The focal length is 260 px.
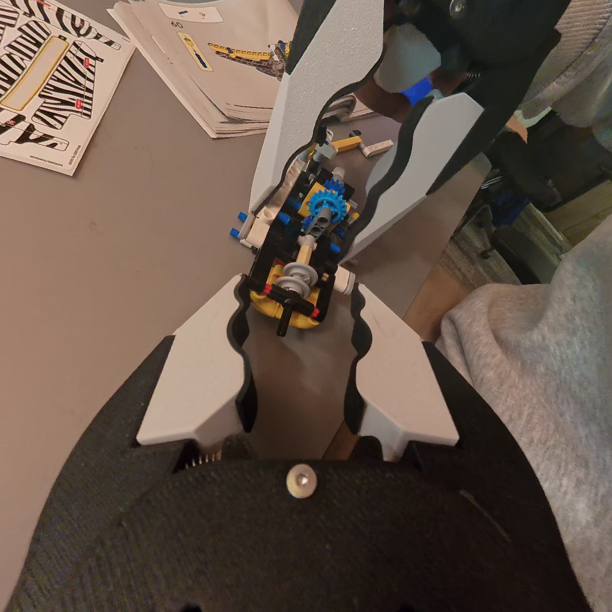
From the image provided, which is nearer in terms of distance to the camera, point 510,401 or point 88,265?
point 88,265

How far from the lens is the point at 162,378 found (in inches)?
2.98

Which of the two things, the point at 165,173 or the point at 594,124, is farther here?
the point at 594,124

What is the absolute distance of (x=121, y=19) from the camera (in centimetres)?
19.6

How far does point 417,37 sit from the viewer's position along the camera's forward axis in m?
0.116

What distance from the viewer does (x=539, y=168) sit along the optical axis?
69.57 inches

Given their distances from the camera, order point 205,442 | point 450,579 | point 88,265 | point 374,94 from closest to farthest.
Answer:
1. point 450,579
2. point 205,442
3. point 88,265
4. point 374,94

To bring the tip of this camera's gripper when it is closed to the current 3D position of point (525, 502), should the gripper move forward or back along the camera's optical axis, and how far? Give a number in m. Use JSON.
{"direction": "back", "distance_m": 0.102}

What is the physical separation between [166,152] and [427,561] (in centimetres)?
22.3

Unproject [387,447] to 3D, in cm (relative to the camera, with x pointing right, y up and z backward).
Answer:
(2.1, -3.7, -6.7)

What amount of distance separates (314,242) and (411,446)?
11.3cm

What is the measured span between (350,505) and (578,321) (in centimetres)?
21.6

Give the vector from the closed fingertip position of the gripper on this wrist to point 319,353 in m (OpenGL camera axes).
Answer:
(0.009, -0.045, -0.014)

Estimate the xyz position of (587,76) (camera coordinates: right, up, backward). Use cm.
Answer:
(18.4, 15.0, -16.8)

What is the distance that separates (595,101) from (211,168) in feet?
0.914

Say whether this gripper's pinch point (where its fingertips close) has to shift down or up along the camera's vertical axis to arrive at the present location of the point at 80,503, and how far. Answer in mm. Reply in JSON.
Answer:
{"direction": "down", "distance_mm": 53}

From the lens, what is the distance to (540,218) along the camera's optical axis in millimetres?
3120

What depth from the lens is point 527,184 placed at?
5.497 ft

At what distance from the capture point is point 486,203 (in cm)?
194.1

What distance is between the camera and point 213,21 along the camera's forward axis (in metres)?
0.241

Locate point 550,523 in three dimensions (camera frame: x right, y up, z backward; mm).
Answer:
(46, -41, -48)

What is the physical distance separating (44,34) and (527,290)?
0.436m

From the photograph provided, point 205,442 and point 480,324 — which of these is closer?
point 205,442

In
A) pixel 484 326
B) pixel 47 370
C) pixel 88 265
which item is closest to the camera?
pixel 47 370

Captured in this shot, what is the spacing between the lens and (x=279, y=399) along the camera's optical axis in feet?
0.469

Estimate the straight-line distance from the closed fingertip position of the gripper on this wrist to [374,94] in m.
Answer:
0.120

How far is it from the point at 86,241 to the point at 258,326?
9.6 cm
